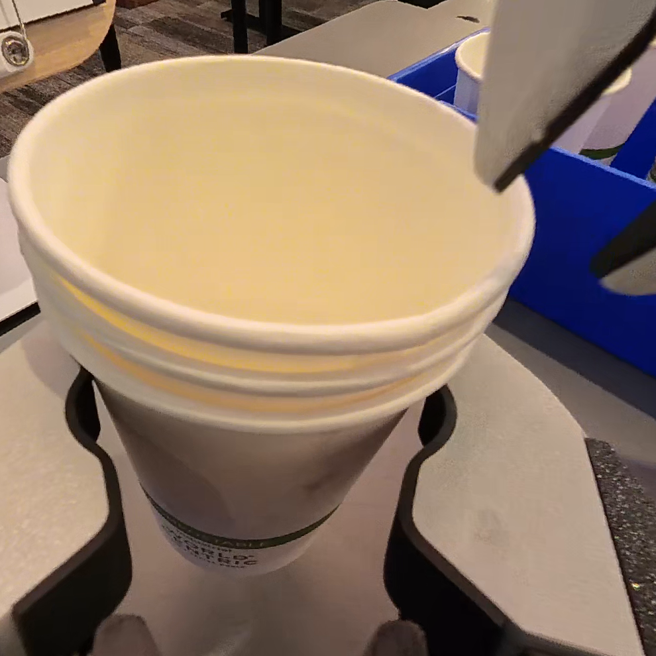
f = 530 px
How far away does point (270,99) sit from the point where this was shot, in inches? Roughly 5.1 in.
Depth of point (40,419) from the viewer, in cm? I'd say 8.3 cm.
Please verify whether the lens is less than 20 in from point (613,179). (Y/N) Y
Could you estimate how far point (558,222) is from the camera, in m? 0.289 m, roughly.
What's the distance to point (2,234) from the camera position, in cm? It's roughly 34.2 cm from the lens.
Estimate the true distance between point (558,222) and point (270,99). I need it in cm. Just about 20.5 cm.
